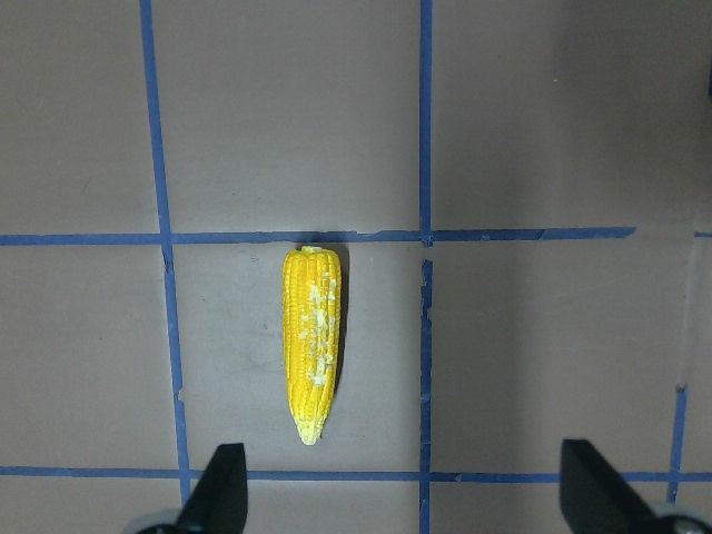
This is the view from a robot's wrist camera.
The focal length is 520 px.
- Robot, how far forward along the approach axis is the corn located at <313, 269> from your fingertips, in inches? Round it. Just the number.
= 11
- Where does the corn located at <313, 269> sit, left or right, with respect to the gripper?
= left
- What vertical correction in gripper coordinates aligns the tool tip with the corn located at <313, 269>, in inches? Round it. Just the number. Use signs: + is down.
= -1
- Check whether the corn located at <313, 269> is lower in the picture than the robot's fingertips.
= no
